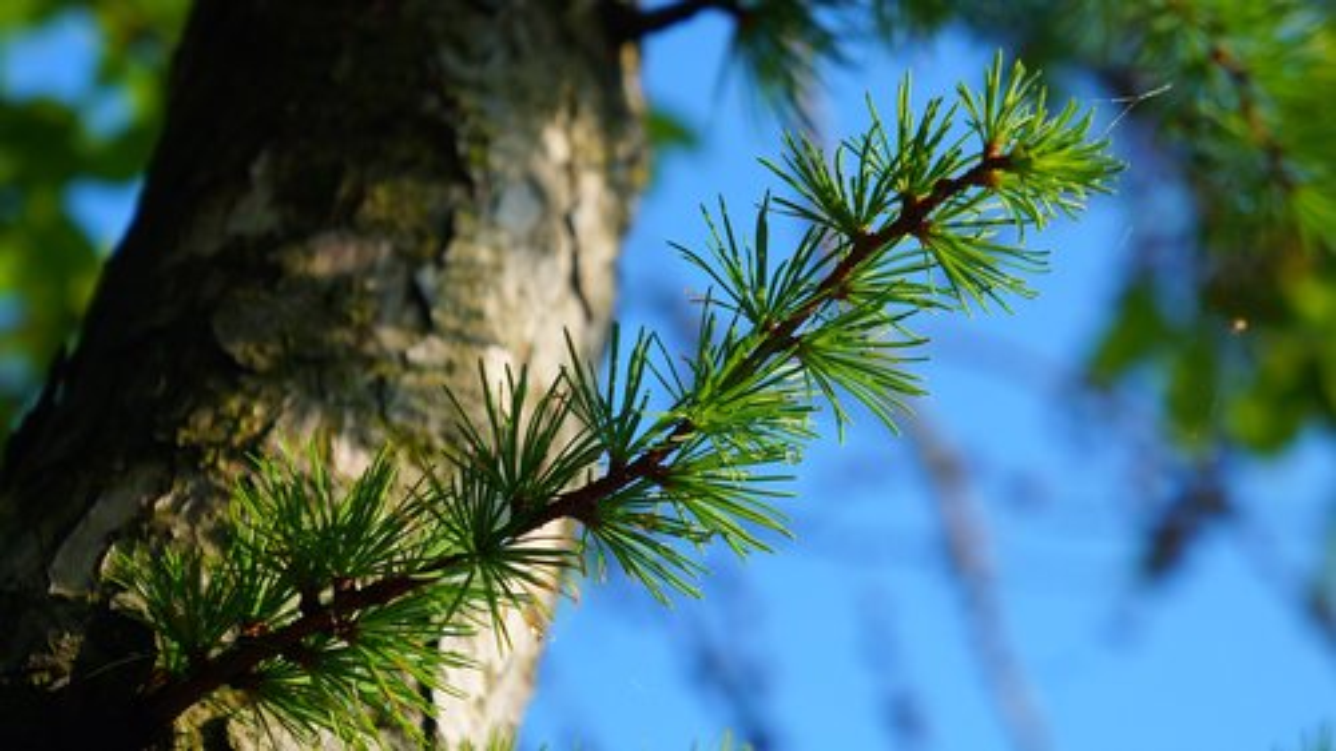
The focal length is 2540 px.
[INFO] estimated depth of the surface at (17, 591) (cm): 55
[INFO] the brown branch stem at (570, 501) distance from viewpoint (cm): 47
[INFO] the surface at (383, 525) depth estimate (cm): 48
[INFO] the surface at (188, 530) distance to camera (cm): 56
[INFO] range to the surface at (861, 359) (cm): 49
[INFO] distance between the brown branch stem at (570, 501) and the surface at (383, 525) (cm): 4
